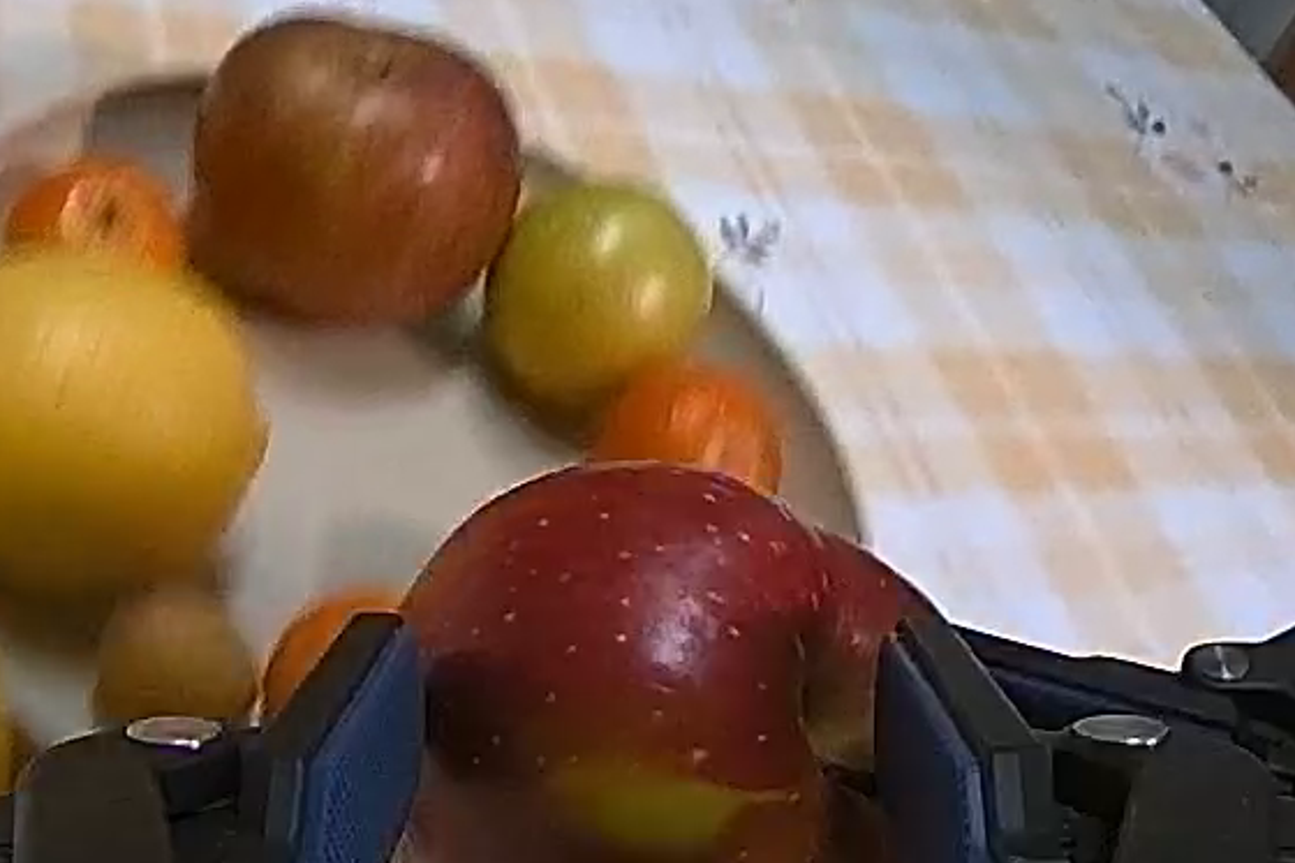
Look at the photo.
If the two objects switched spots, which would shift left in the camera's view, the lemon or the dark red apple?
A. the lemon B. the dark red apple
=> B. the dark red apple
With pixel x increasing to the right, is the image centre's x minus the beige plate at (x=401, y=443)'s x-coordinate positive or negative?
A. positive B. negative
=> A. positive
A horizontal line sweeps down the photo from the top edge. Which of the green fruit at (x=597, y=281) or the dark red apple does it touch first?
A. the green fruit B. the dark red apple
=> A. the green fruit
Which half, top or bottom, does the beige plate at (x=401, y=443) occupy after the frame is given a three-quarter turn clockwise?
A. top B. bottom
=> B. bottom
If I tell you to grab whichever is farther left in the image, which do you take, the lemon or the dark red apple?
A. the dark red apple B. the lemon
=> B. the lemon
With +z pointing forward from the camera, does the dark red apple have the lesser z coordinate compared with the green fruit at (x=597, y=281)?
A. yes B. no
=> A. yes
